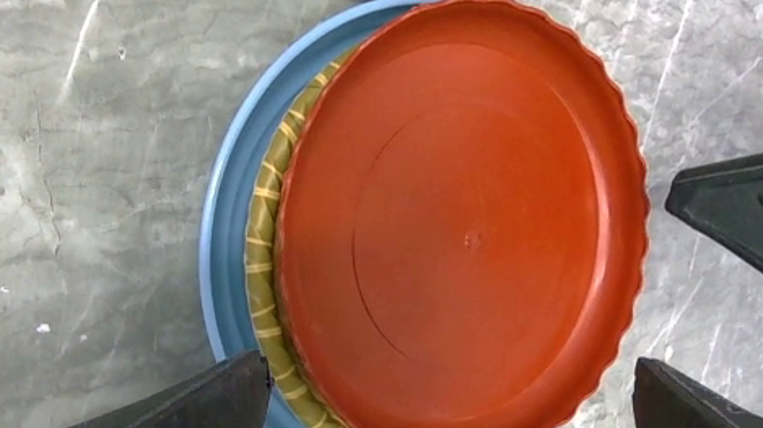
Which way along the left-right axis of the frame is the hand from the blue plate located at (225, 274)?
right
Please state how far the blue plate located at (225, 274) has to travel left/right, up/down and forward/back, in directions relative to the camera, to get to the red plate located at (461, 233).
7.3 cm to the right, then 1.7 cm up, then 5.0 cm forward
